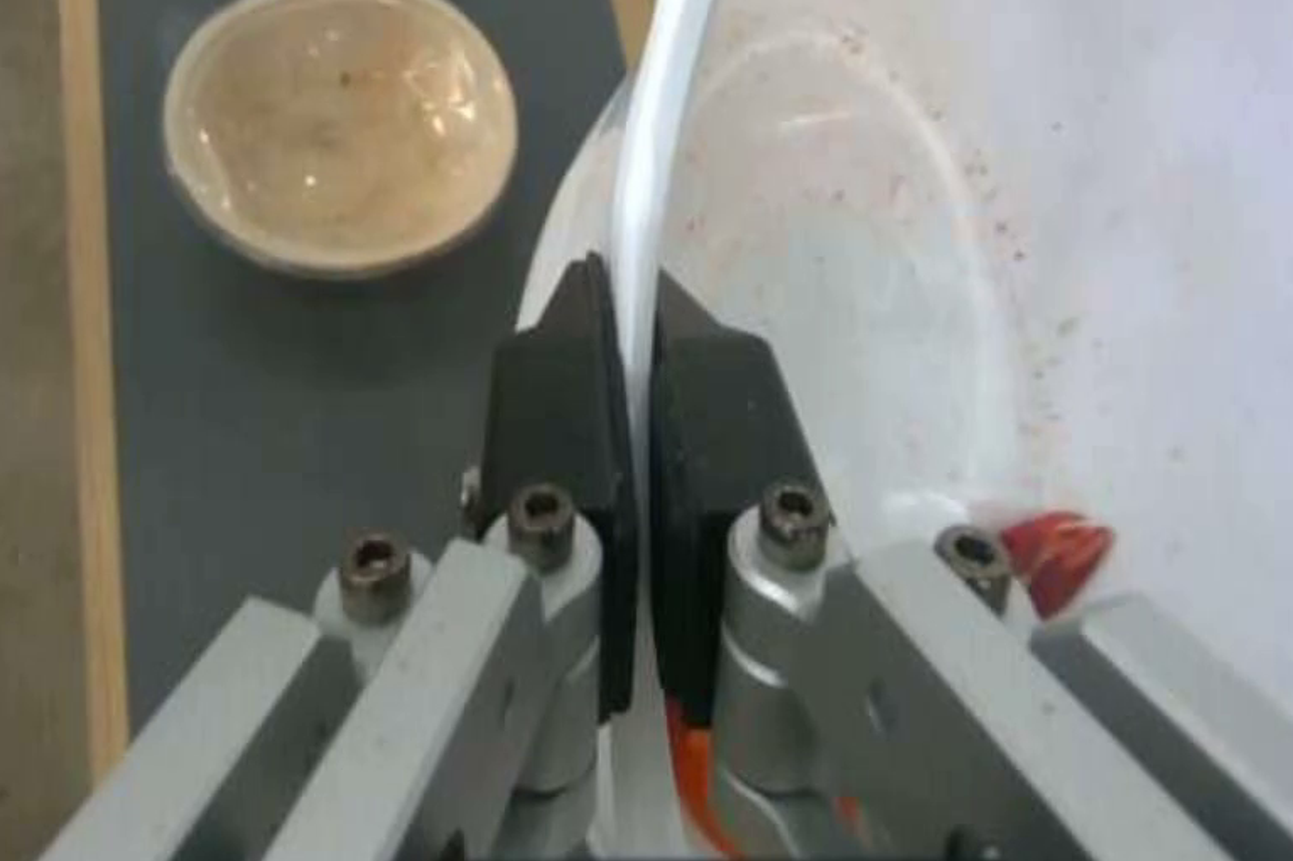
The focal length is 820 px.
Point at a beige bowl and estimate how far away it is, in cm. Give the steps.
Position in the image: (340, 110)
Edges: (164, 125), (515, 125)
Size in pixels = 515 - 164 = 351 px
Physical size: about 20.8 cm
Depth = focal length * physical size / size in pixels = 820 * 20.8 / 351 = 48.6 cm
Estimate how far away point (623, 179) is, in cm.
12.0
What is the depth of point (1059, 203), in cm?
21.3
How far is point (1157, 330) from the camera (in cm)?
20.9
